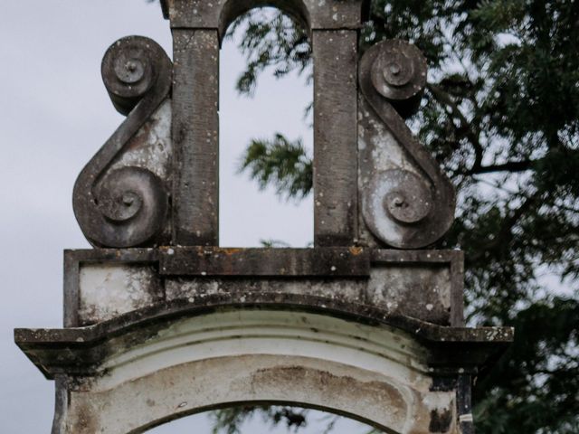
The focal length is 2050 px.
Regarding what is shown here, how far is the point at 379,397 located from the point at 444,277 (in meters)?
0.59

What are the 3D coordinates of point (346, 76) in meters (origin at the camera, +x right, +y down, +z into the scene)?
(0.25, -0.61, 8.91)

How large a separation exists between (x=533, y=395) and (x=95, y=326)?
3.78m

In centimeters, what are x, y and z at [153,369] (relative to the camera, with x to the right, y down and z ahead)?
(-56, 62, 841)

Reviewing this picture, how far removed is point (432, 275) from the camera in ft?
28.1

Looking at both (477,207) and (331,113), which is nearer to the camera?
(331,113)

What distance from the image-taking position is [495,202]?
41.0ft

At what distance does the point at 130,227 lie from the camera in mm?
8656

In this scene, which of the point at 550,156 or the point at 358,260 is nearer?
the point at 358,260

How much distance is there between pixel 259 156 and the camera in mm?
12812

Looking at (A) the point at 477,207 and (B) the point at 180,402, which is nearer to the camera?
(B) the point at 180,402

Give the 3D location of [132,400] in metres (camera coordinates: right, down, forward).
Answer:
(-0.64, 0.75, 8.38)

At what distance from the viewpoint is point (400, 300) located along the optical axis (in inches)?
335

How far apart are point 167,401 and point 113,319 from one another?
0.43 meters

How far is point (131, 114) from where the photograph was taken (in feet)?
29.0

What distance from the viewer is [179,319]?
830cm

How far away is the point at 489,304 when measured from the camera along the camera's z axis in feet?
39.6

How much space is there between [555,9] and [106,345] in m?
4.26

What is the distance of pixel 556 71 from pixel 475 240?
161 cm

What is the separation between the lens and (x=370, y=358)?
27.7 ft

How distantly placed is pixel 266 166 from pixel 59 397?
4.61m
